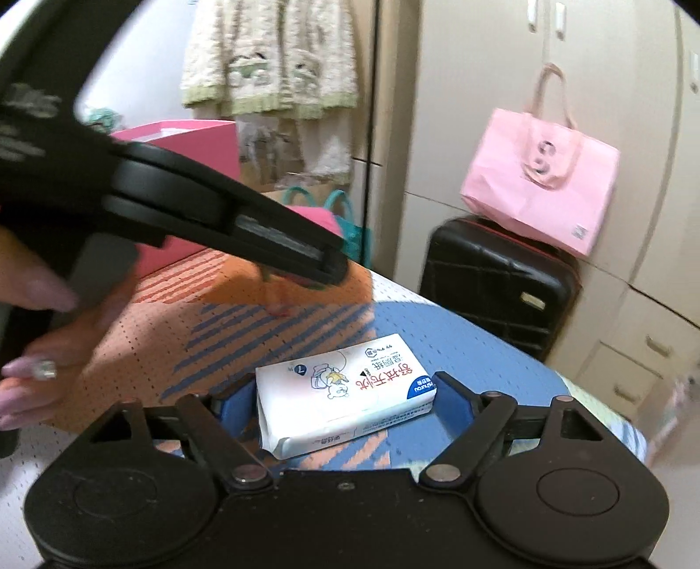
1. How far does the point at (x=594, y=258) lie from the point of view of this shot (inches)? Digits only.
26.0
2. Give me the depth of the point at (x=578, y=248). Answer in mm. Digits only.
541
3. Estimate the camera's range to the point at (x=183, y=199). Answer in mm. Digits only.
72
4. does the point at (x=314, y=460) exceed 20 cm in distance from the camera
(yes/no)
no
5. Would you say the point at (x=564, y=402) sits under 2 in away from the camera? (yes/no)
no
